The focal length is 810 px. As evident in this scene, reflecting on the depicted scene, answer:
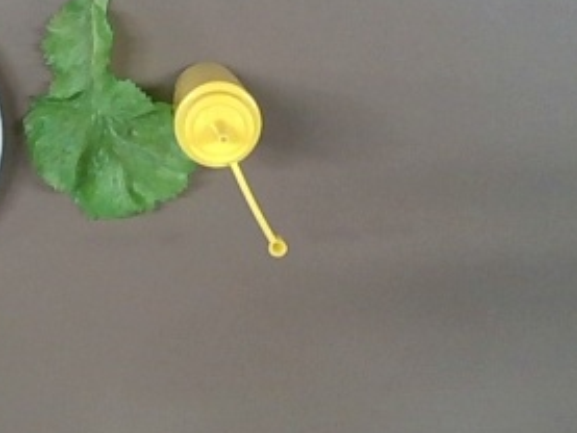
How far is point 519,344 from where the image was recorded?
0.657m

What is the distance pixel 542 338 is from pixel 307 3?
31.7 centimetres

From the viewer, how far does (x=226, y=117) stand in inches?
16.98

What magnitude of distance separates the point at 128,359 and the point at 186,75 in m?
0.229

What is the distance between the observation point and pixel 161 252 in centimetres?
60.0

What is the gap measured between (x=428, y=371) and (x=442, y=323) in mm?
41

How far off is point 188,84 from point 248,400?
27.5 centimetres

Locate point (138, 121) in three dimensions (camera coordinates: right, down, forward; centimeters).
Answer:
(-10.3, -6.5, 54.1)

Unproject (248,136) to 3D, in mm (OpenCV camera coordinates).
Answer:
(-23, -44, 439)

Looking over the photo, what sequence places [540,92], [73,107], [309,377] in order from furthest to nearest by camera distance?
[309,377] → [540,92] → [73,107]

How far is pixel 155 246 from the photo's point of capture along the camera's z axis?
59.8 cm

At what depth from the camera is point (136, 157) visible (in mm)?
553

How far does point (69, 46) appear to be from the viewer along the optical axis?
1.764 ft

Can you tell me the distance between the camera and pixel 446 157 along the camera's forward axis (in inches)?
23.88

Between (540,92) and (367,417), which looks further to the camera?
(367,417)

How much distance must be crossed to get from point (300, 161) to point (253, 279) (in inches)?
3.84

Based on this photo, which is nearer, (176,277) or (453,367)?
(176,277)

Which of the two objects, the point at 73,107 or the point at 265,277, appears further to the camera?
the point at 265,277

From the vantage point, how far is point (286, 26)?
56.5 cm

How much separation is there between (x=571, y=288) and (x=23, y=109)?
0.432 meters

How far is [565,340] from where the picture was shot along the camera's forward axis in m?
0.661

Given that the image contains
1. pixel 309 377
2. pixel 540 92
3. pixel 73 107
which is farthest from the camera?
pixel 309 377

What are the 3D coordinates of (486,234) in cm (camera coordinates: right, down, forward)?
(14.5, 1.2, 62.8)
